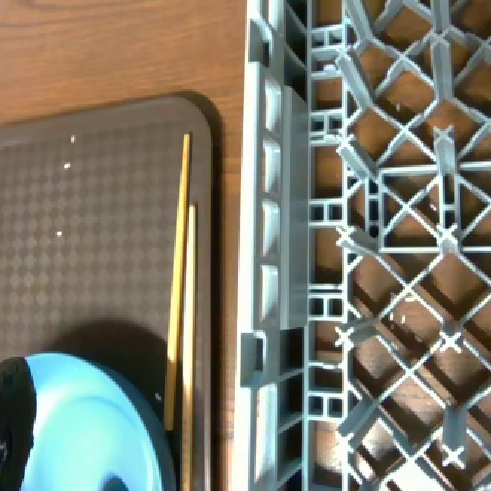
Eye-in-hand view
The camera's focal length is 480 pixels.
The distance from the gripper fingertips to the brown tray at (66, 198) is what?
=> approximately 41.0 centimetres
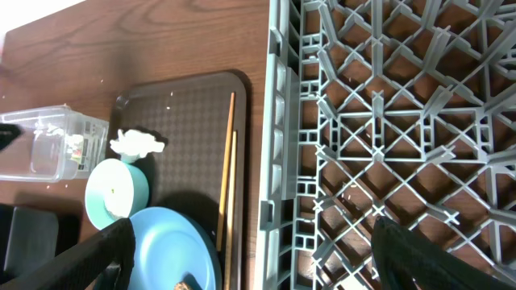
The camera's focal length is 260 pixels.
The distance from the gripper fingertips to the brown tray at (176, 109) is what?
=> approximately 40.1 centimetres
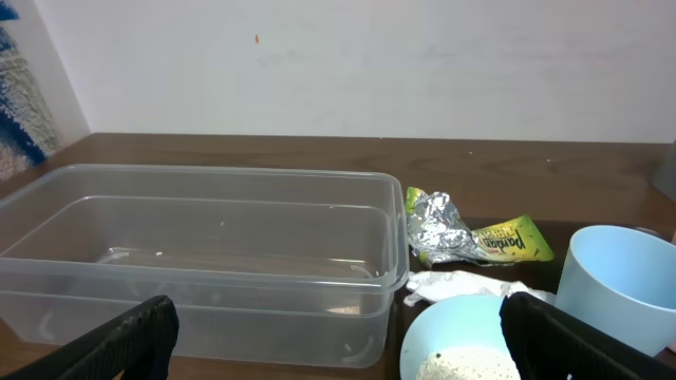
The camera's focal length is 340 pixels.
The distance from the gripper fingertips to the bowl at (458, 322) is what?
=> approximately 17.8 centimetres
